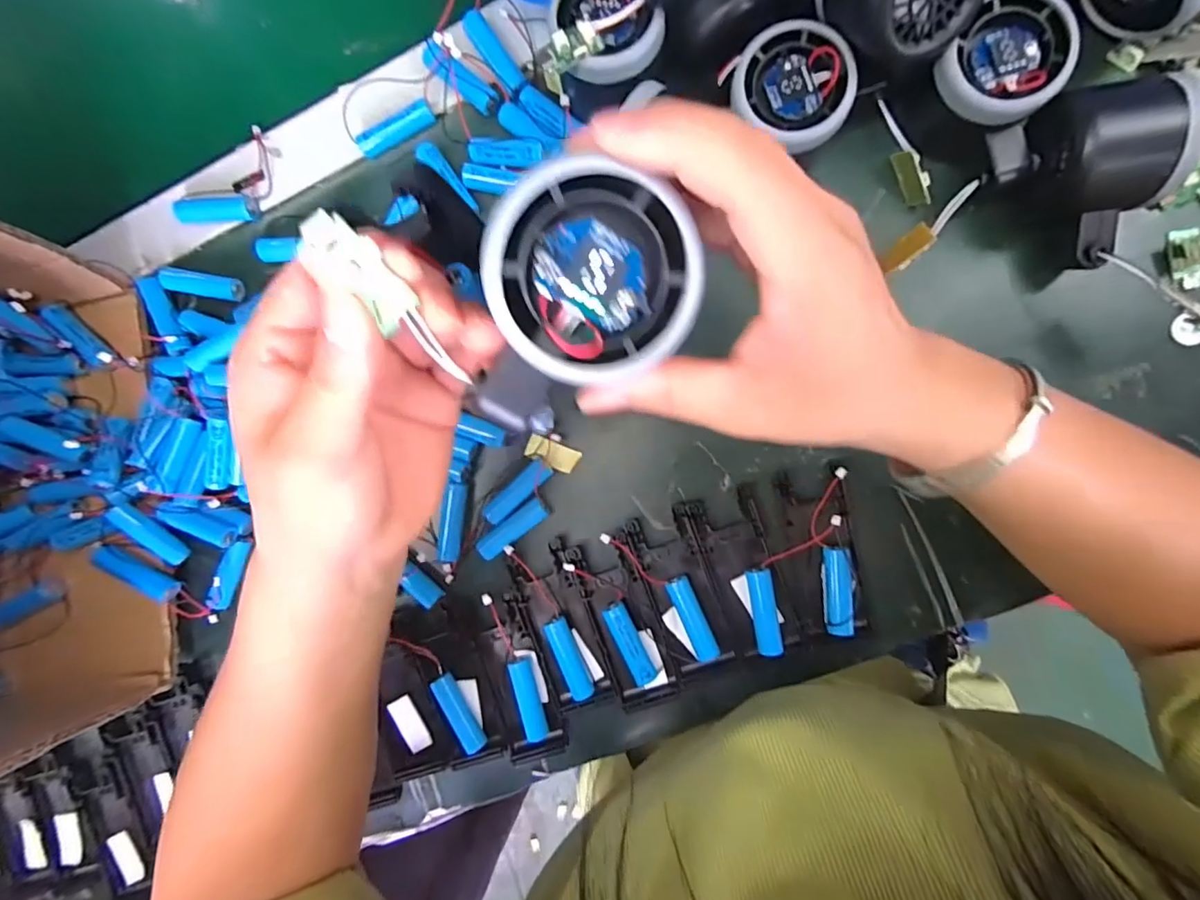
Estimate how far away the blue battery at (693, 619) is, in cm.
32.8
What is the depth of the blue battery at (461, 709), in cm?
34.4
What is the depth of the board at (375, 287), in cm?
15.2
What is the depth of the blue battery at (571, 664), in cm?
33.6
